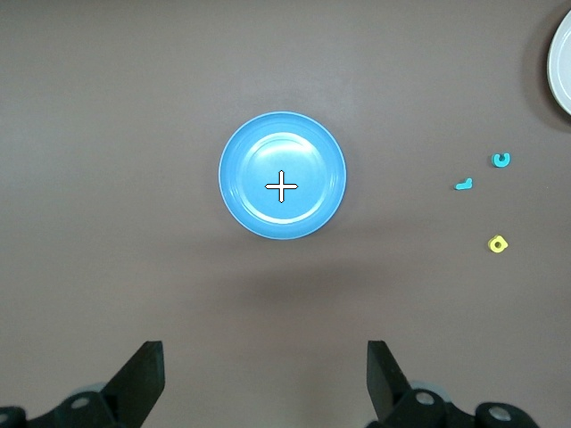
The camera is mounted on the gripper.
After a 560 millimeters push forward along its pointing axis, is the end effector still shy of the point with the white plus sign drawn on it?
No.
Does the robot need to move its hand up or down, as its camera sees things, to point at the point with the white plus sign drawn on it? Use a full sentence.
To point right at the point with the white plus sign drawn on it, the image-frame shift for the gripper is up.
